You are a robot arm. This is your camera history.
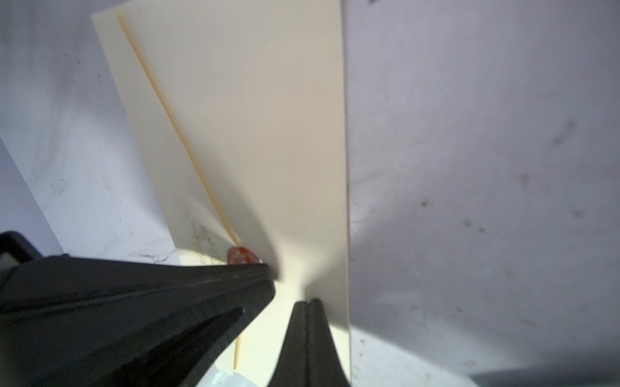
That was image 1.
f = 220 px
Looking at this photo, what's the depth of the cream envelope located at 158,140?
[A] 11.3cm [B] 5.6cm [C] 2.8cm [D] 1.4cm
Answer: A
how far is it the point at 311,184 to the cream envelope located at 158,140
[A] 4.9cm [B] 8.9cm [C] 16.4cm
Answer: B
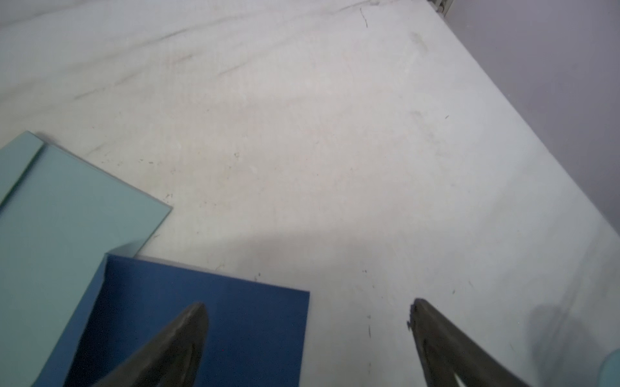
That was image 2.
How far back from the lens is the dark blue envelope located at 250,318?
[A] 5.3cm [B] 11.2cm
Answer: B
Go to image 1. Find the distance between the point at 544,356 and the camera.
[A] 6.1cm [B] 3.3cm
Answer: A
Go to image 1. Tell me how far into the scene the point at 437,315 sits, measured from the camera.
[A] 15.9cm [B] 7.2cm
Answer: B
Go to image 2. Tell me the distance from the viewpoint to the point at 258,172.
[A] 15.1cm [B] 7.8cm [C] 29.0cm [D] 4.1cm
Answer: A
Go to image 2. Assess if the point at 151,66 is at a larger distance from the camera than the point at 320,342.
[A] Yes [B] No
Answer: A
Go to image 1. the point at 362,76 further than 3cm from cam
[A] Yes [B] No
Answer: A
